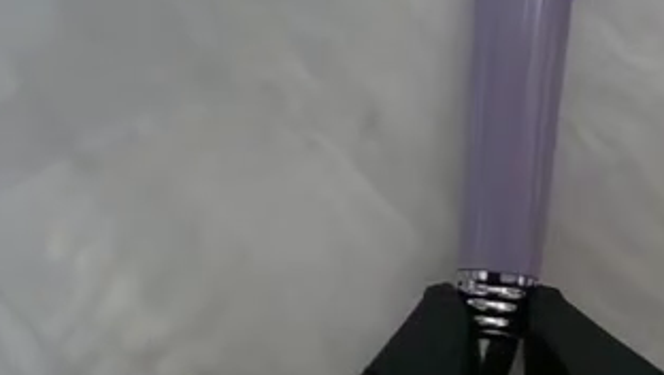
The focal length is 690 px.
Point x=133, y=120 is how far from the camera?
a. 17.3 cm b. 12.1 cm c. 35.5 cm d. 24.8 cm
b. 12.1 cm
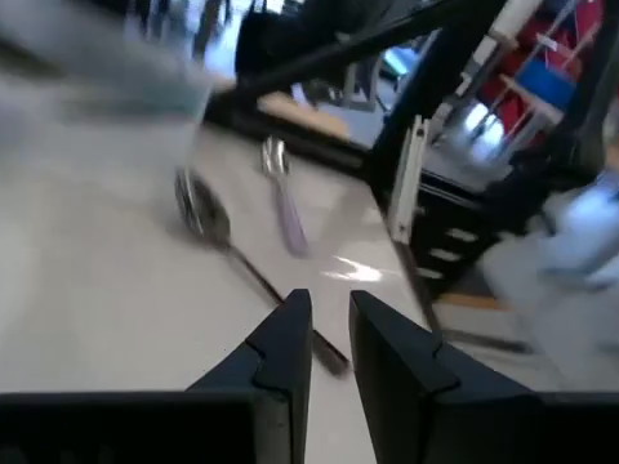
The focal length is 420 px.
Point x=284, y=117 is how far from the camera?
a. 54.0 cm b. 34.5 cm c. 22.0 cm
a. 54.0 cm
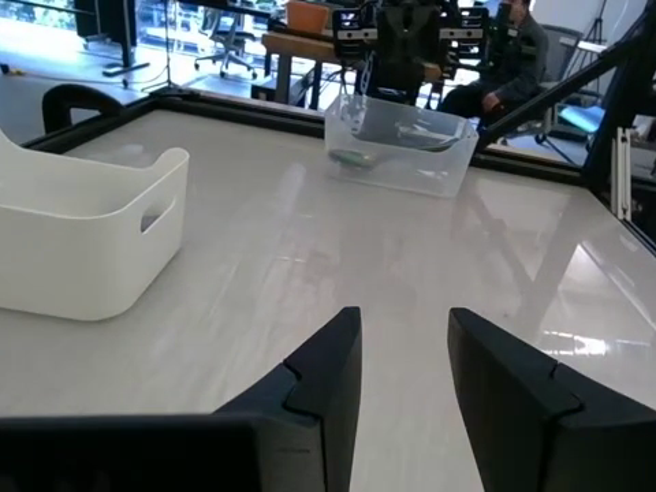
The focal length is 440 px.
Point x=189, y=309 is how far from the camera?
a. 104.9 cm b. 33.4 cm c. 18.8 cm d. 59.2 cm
b. 33.4 cm
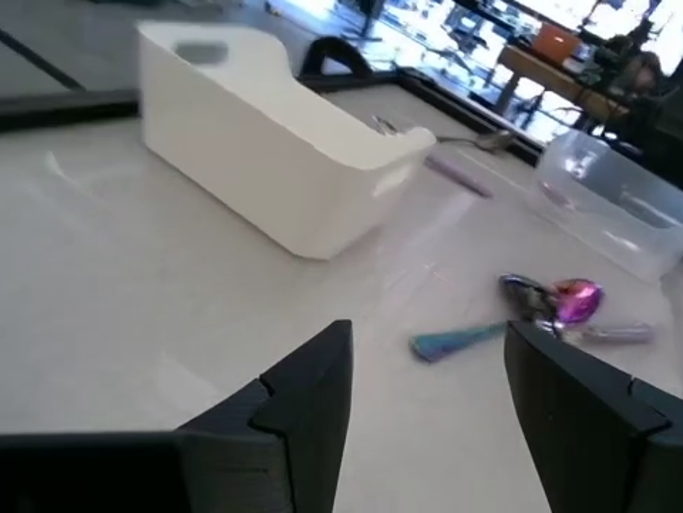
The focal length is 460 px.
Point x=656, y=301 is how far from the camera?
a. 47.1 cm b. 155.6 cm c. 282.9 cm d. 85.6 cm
a. 47.1 cm
